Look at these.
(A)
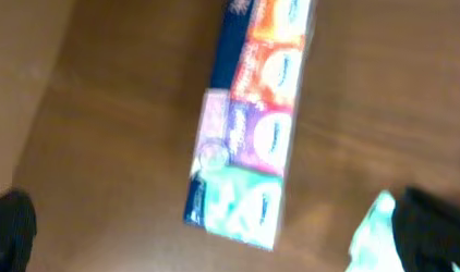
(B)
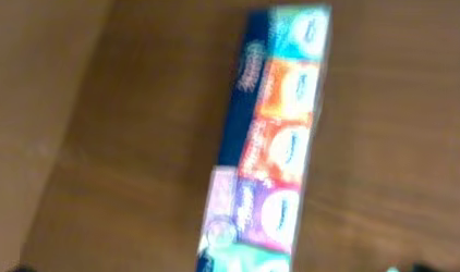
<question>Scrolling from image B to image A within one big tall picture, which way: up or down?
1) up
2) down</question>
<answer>2</answer>
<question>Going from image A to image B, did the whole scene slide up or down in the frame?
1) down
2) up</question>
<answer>1</answer>
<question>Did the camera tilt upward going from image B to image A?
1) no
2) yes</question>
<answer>1</answer>
